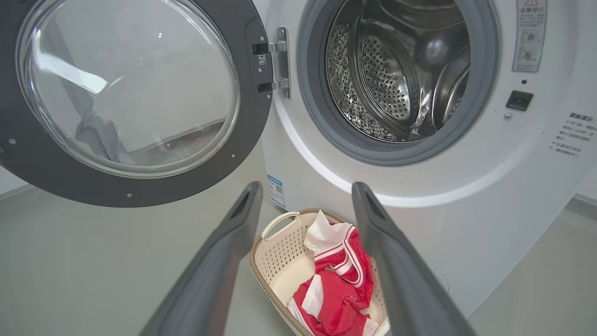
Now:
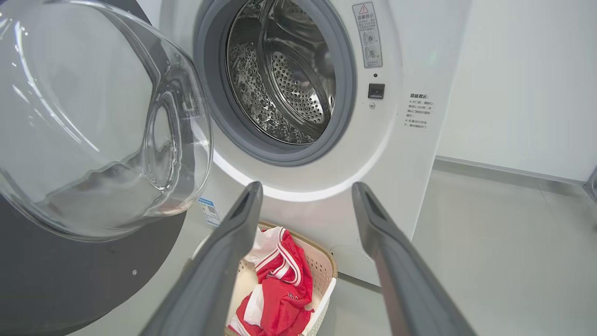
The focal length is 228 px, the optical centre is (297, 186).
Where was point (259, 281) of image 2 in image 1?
[316, 271]
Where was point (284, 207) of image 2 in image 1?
hidden
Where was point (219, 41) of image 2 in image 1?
[327, 18]
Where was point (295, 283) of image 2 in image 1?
[356, 284]
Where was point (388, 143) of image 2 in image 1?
[518, 165]
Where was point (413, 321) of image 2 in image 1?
on the gripper
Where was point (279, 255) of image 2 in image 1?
[342, 251]
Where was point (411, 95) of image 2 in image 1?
[571, 114]
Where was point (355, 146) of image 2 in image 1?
[469, 158]
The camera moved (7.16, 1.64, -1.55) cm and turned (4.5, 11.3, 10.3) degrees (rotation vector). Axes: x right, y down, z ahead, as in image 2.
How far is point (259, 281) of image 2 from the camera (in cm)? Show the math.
Same point in image 1: (316, 271)
Lens distortion: small
Corrected for the turn = (316, 271) rotated by (-4.5, -11.3, -10.3) degrees = (288, 291)
Disparity in x = 288 - 259 = 29 px
Pixels from centre = 288 - 297 = -9 px
Depth = (focal length · move right - pixels from centre · move ahead) / disparity = (228 · 7.16 - (-9) · (-1.55)) / 29 = (1632.48 - 13.95) / 29 = 1618.53 / 29 = 55.8 cm
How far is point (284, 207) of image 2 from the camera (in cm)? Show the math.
Same point in image 1: hidden, so can't triangulate
Depth by eye ≈ 50.0 cm
